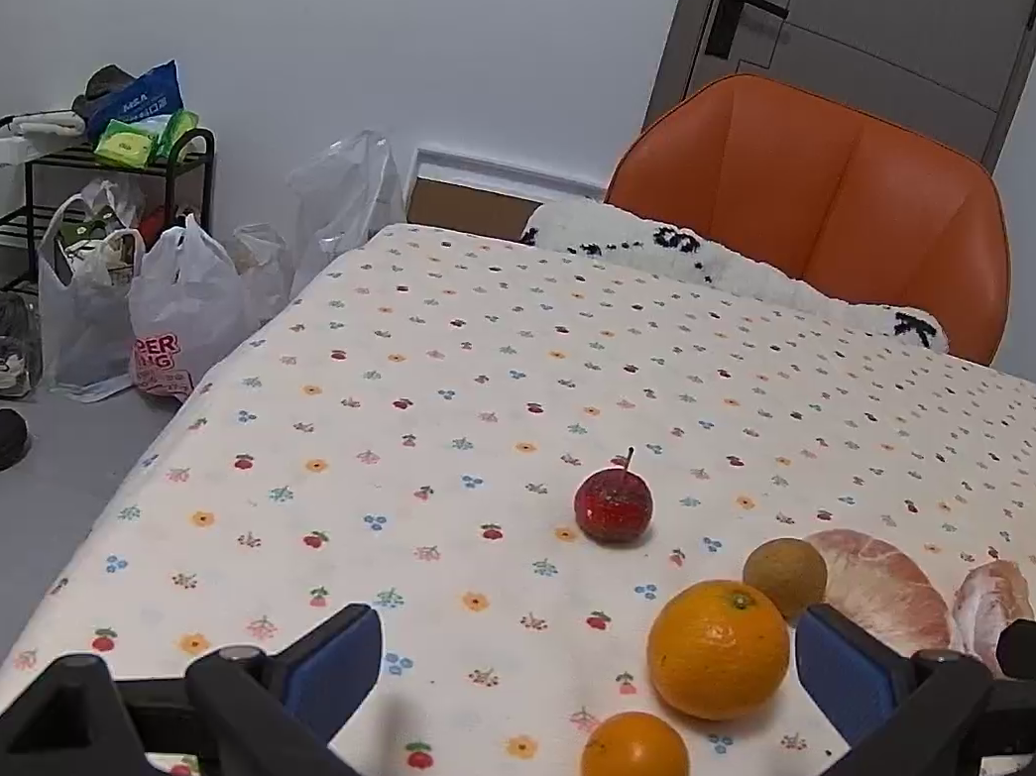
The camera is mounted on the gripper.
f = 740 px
1. For the small red fruit located at <613, 503>, is its width over 1.2 centimetres? True or false?
true
2. For my depth test, please say which of the small red fruit located at <613, 503> and the rack is the farther object.
the rack
3. checking depth order, the orange chair or the brown round fruit located at <786, 576> nearer the camera?
the brown round fruit
